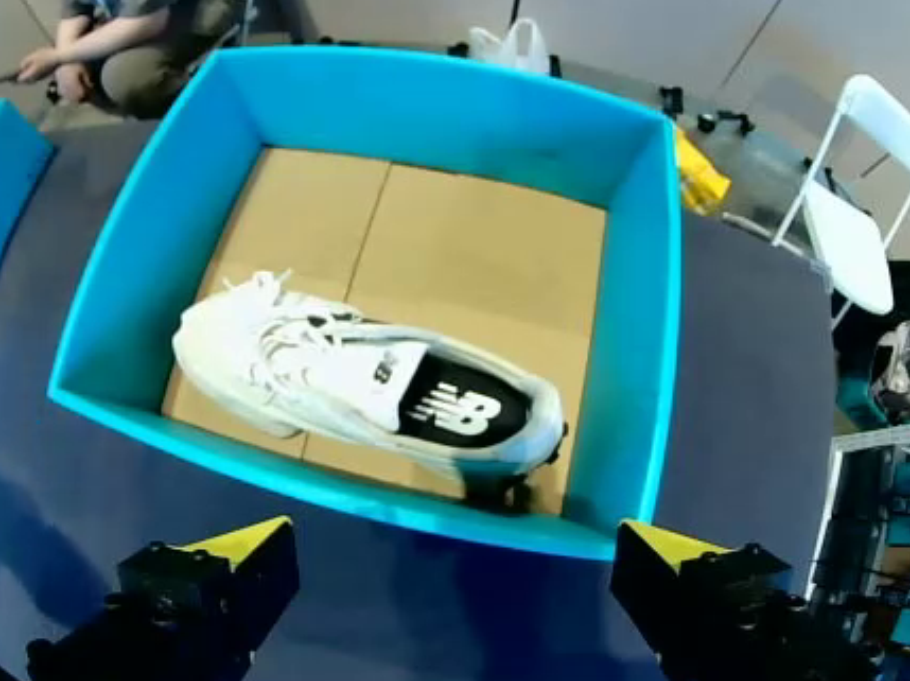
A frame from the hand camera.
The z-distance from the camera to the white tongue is 24.3 cm.
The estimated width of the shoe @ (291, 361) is 7.2 cm.
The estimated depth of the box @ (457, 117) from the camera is 32.2 cm.
